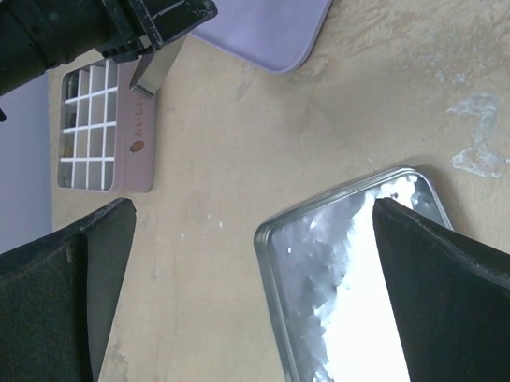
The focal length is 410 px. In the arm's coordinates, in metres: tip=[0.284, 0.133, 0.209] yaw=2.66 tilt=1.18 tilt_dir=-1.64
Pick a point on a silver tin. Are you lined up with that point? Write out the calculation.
Silver tin: pixel (330, 312)
Spot straight below the gripper: (448, 206)
Offset right in the picture ~ -0.100 m
Offset up in the picture ~ -0.089 m
Picture right, in the arm's axes = (cos(yaw), sin(yaw)) = (cos(2.66), sin(2.66)) = (-0.886, 0.463)
Picture up, in the arm's axes = (-sin(yaw), cos(yaw)) = (-0.463, -0.886)
Move = offset right * picture right + offset up * picture up = -0.100 * (-0.886, 0.463) + (-0.089) * (-0.463, -0.886) = (0.130, 0.033) m
New position = tip + move = (0.284, 0.133) + (0.130, 0.033) = (0.414, 0.166) m
Distance to move = sqrt(0.130**2 + 0.033**2) = 0.134 m
Lined up (within 0.02 m)? 0.134 >= 0.02, so no
